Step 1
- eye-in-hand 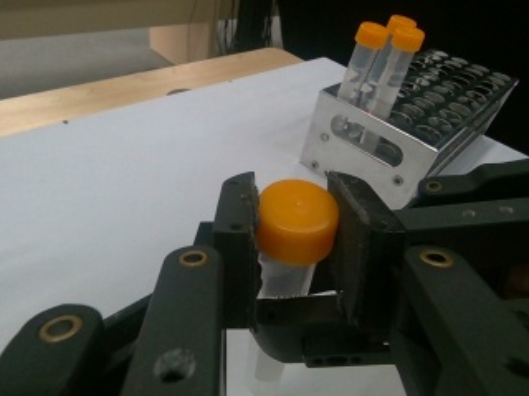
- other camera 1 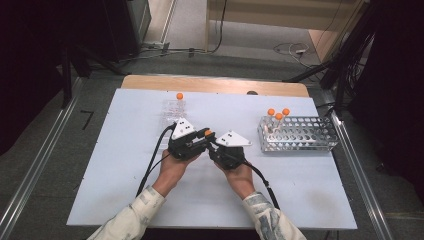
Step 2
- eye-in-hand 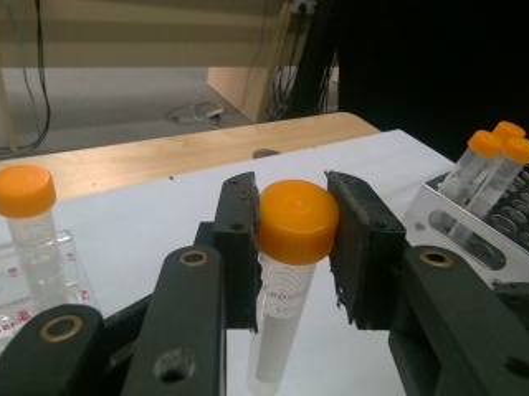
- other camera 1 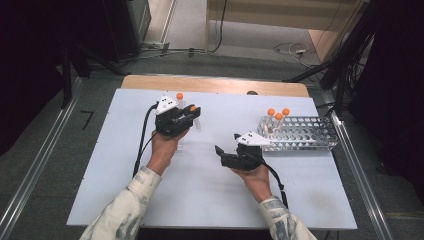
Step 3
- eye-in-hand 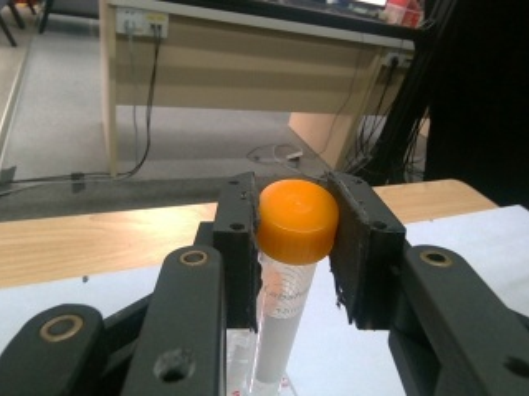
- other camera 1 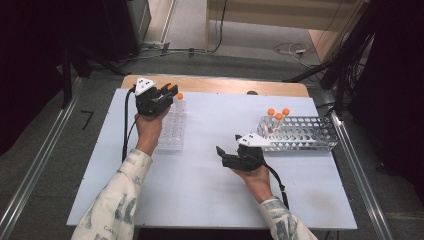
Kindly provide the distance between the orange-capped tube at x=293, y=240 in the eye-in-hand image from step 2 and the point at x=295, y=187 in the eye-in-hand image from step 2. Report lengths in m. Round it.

0.02 meters

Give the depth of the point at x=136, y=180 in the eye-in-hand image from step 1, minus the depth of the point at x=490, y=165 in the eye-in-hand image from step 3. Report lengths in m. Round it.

-0.92 meters

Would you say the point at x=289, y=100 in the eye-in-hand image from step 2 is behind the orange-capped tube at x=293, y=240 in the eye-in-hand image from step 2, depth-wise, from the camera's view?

yes

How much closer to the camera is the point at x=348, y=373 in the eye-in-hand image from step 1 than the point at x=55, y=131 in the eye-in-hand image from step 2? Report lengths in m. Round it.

1.29 meters

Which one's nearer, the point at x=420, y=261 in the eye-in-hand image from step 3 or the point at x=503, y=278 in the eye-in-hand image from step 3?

the point at x=420, y=261 in the eye-in-hand image from step 3

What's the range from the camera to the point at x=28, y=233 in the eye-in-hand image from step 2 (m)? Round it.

0.14 meters

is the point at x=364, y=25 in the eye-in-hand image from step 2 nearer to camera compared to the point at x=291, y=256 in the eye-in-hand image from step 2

no

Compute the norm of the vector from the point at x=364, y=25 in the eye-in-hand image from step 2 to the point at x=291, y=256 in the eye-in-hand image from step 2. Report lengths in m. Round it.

1.39 meters

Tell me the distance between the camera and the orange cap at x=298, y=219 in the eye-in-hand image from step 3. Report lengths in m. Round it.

0.09 meters

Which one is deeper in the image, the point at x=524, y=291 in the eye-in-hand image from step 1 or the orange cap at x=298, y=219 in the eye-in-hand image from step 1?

the point at x=524, y=291 in the eye-in-hand image from step 1

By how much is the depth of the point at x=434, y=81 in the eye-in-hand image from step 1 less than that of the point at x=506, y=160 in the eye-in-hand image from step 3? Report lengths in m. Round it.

0.80 meters

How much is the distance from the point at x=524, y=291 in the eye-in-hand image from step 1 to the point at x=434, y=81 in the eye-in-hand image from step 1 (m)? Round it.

0.29 meters

